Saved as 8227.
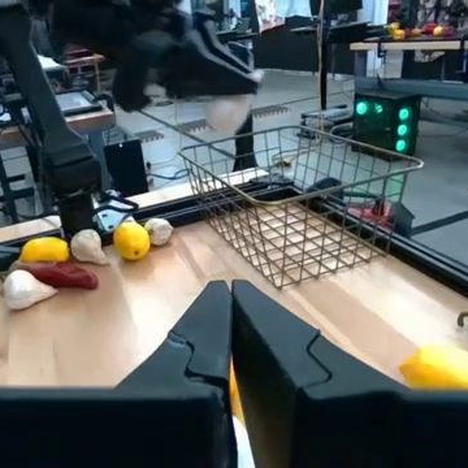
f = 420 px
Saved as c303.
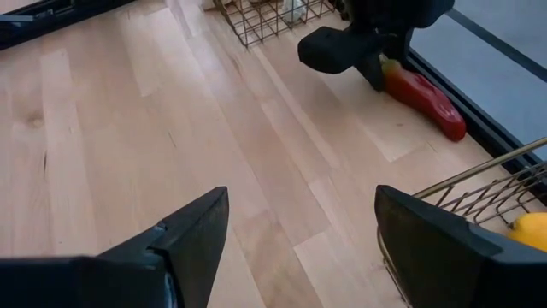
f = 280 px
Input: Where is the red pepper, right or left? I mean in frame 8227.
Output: left
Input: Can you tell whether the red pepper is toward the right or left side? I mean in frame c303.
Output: right
